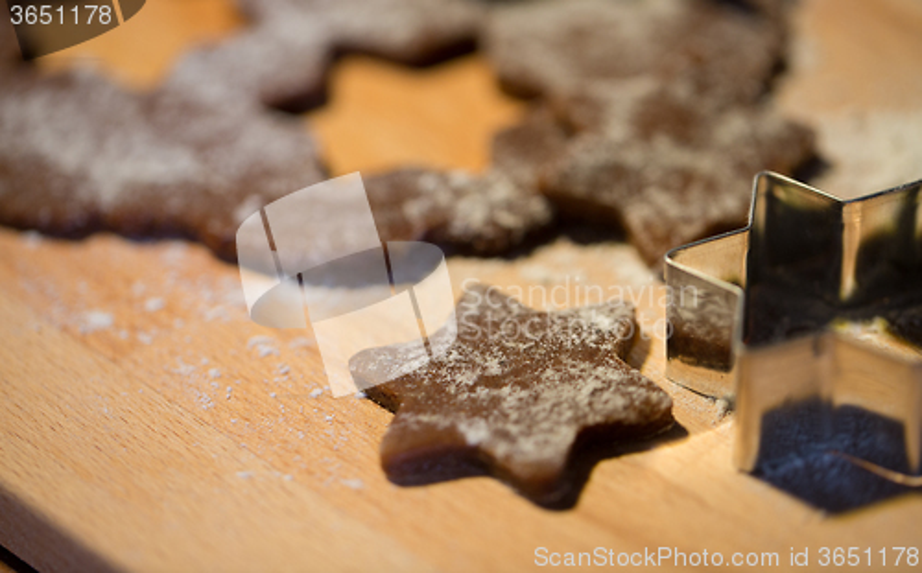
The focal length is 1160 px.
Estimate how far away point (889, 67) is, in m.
0.313
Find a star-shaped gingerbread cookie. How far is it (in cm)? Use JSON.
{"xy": [513, 395], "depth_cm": 21.9}
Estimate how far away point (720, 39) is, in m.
0.320
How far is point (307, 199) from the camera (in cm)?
28.1
